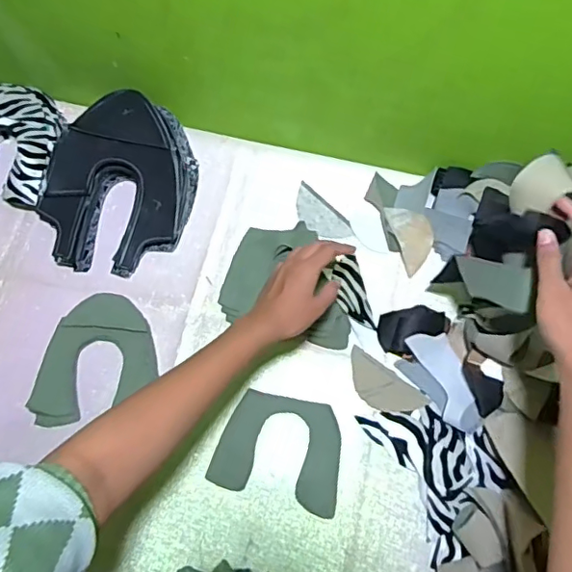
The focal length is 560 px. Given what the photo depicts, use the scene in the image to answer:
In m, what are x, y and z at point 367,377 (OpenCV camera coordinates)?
(0.102, 0.114, 0.718)

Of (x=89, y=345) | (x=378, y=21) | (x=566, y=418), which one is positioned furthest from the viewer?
(x=89, y=345)

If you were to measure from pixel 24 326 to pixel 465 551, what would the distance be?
1.982 ft

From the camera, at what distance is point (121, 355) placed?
0.72 meters

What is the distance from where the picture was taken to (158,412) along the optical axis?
1.451 ft

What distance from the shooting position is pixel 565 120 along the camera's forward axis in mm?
647

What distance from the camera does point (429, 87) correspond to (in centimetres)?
63.8

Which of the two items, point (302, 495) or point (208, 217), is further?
point (208, 217)

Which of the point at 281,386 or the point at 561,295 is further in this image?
the point at 281,386

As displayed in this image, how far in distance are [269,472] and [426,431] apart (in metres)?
0.20

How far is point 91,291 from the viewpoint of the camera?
74.7 cm

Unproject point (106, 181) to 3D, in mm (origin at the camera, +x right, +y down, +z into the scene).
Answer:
(-257, -150, 779)

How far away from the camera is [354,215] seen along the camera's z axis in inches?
30.96

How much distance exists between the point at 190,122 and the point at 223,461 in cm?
47.8

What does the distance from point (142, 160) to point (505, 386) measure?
534 millimetres

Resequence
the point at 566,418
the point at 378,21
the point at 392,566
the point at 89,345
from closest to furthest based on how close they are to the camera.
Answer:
the point at 566,418
the point at 378,21
the point at 392,566
the point at 89,345

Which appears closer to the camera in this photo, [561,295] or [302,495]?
[561,295]

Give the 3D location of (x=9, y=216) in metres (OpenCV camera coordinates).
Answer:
(-0.400, -0.101, 0.782)

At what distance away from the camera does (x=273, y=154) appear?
835 mm

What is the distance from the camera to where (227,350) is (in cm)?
50.8

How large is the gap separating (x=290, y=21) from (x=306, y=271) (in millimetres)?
273

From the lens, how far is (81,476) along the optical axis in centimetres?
39.4

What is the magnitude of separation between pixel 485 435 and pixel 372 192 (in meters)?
0.34
